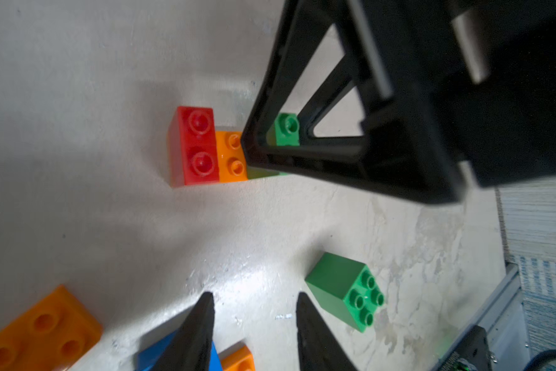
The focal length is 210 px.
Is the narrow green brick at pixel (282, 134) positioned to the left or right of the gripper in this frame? Right.
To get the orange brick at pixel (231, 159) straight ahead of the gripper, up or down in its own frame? Up.
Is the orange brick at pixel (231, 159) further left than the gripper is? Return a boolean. True
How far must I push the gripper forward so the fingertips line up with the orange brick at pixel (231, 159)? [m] 0.044 m.
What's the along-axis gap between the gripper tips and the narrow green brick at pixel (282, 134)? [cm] 5.3 cm.
